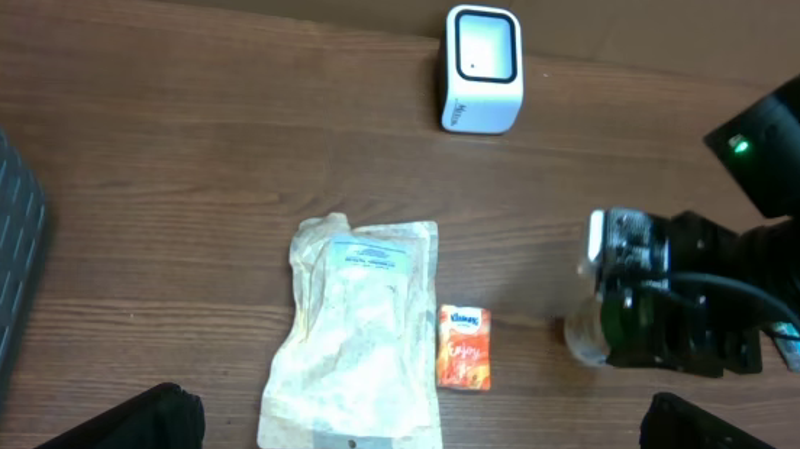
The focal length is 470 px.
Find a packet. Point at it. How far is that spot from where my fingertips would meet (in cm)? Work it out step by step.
Where the fingertips would meet: at (413, 412), depth ≈ 9.5 cm
Packet: at (463, 365), depth ≈ 43.1 cm
Forward = object depth - fingertip depth = 43.1 - 9.5 = 33.6 cm
Right of the fingertips ≈ 4.2 cm
Down from the fingertips ≈ 7.6 cm
Total distance = √(forward² + right² + down²) = √(33.6² + 4.2² + 7.6²) = 34.7 cm
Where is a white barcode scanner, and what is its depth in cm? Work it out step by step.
Location: (481, 41)
Edges: (439, 69), (522, 69)
Size in pixels = 522 - 439 = 83 px
Physical size ≈ 9.4 cm
Distance from the camera = focal length × physical size / size in pixels = 470 × 9.4 / 83 = 53.2 cm
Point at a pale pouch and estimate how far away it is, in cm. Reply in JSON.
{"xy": [350, 401], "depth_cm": 40.3}
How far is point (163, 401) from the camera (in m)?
0.087
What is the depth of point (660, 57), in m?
0.663
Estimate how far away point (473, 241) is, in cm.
51.6
